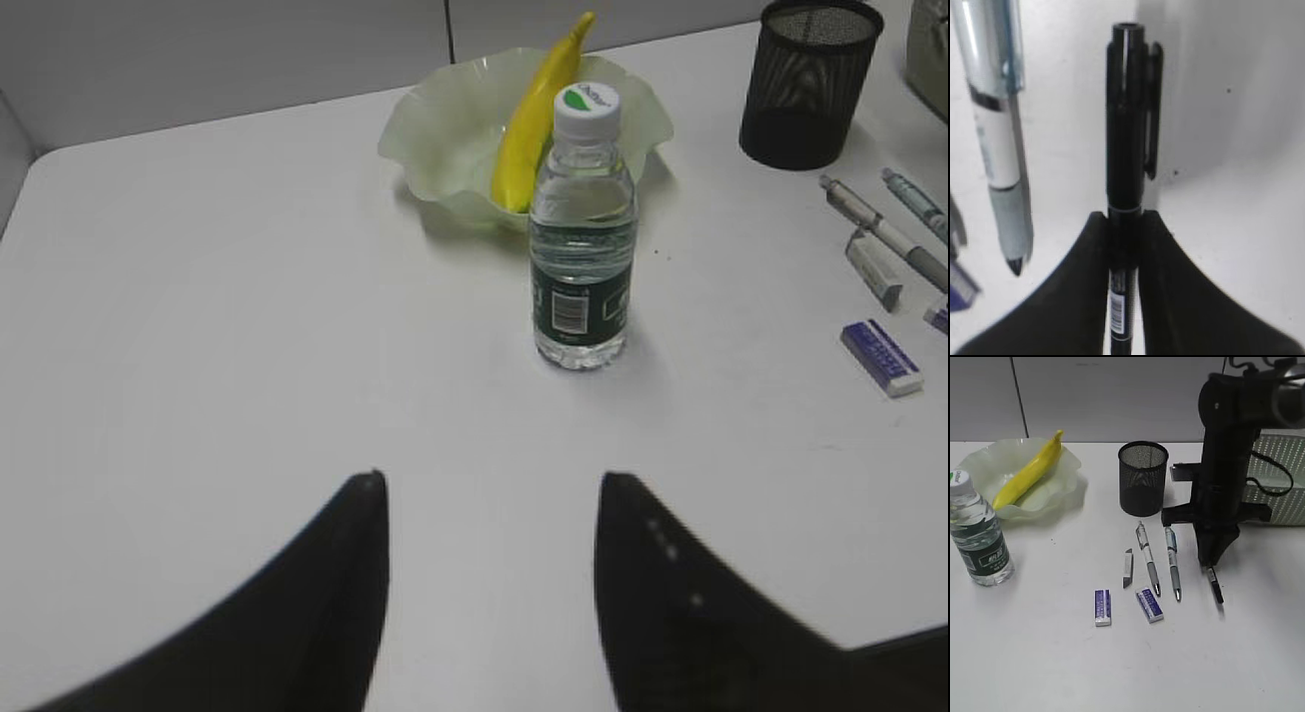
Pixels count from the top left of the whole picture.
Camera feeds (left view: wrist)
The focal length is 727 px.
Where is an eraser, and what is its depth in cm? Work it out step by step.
Position in the image: (883, 359)
Edges: (852, 324), (911, 392)
Size in pixels = √((911 - 852)² + (392 - 324)²) = 90 px
Actual size ≈ 5.0 cm
Distance = focal length × actual size / size in pixels = 727 × 5.0 / 90 = 40.4 cm
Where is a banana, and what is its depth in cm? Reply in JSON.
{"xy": [536, 108], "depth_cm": 56.9}
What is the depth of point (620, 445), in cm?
41.3
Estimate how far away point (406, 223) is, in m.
0.565
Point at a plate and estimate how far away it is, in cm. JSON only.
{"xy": [431, 134], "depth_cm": 59.4}
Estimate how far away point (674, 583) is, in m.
0.084
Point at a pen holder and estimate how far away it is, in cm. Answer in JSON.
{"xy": [806, 83], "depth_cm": 52.3}
